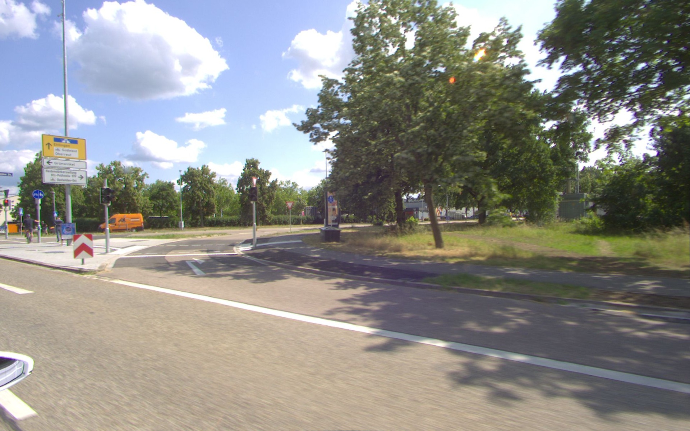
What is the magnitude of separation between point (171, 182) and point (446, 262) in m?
58.0

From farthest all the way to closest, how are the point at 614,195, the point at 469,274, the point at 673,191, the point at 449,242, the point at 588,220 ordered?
the point at 588,220, the point at 614,195, the point at 673,191, the point at 449,242, the point at 469,274

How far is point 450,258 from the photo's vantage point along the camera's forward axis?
41.4 ft

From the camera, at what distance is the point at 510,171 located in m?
29.6

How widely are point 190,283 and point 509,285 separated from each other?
7685 mm

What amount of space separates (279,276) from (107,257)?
29.7 ft

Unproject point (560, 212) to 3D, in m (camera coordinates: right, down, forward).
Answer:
(23.41, -1.05, 38.40)

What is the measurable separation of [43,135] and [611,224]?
37242mm

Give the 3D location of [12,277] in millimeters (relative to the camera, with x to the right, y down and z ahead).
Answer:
(-8916, 1417, 9442)

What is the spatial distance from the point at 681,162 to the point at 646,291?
21283 millimetres

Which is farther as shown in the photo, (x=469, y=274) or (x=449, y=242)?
(x=449, y=242)

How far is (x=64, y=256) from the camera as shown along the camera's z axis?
46.3 feet

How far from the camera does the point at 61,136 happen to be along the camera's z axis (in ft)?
63.8

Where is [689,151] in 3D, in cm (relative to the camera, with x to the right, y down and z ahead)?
(2033, -398, 2082)

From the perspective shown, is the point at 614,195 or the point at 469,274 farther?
the point at 614,195

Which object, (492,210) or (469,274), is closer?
(469,274)

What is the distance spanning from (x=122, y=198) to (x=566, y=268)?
5463 centimetres

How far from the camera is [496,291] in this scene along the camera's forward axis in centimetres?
759

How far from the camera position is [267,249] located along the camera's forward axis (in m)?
17.3

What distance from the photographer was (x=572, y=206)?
37.6m

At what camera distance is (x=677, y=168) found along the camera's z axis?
74.7 feet

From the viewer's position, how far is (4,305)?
634 centimetres

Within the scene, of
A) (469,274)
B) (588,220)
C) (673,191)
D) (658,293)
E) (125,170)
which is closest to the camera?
(658,293)
